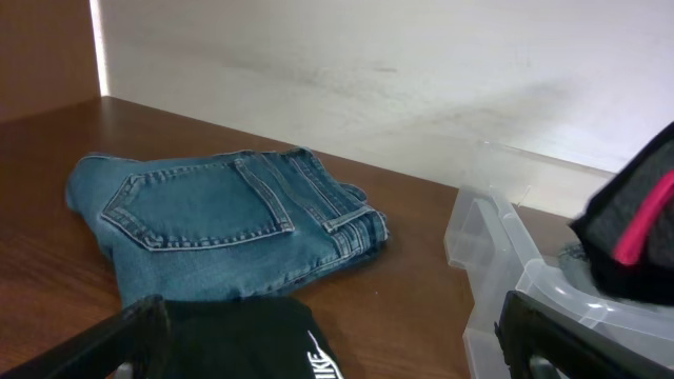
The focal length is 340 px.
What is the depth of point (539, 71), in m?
0.517
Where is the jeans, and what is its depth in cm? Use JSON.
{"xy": [225, 226], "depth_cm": 31.1}
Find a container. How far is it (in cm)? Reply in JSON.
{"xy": [478, 242], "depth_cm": 37.4}
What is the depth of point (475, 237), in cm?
38.1
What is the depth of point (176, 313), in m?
0.246
